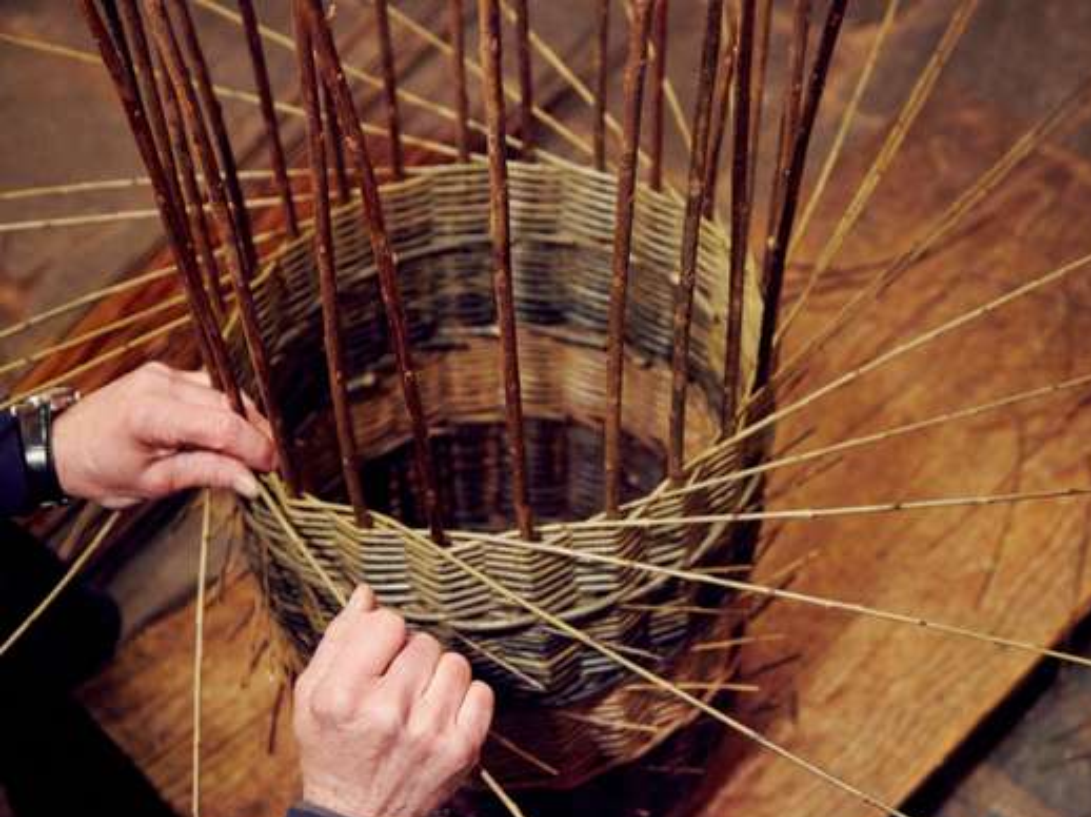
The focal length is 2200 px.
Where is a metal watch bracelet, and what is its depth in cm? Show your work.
Location: (41, 445)
Edge pixels: (41, 506), (43, 392)
Size in pixels = √((43 - 41)² + (506 - 392)²) = 114 px
Physical size ≈ 6.5 cm
Distance = focal length · physical size / size in pixels = 2200 · 6.5 / 114 = 125.4 cm
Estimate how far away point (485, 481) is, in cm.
154.0
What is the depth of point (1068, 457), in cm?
151.8
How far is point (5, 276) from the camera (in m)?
1.815
